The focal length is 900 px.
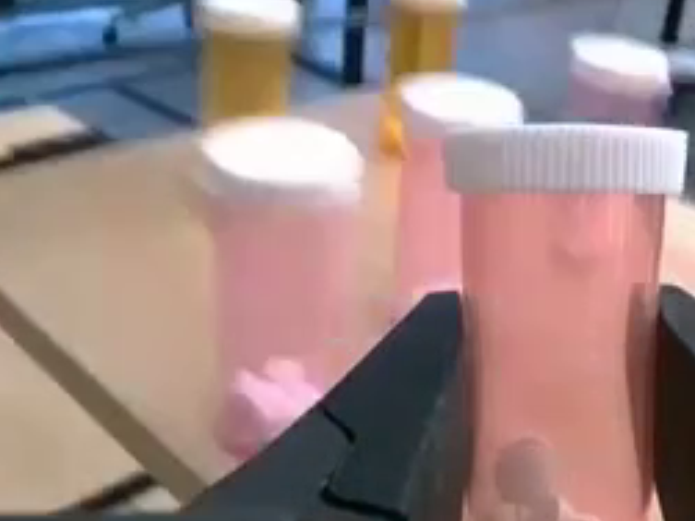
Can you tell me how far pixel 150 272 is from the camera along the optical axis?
240 mm

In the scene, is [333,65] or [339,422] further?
[333,65]

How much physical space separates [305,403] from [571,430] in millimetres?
102

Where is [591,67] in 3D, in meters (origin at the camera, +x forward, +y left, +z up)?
(0.230, -0.065, 0.051)

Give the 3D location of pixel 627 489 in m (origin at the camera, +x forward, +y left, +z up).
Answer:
(0.091, -0.029, -0.023)

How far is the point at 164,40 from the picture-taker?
11.740 feet

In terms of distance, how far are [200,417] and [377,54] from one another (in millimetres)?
3447

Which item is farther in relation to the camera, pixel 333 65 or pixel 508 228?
pixel 333 65

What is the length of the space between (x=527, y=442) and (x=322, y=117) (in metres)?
0.264

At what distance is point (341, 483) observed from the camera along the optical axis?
6.4 cm

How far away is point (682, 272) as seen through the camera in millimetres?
253

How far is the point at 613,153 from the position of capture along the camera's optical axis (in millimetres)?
82

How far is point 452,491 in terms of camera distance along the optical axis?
0.088 metres

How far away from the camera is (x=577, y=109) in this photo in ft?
0.785

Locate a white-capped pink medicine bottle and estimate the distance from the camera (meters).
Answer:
(557, 364), 0.088 meters

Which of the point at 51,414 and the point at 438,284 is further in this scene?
the point at 51,414

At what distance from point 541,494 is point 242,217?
0.270 ft

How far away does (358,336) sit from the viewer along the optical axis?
0.218m
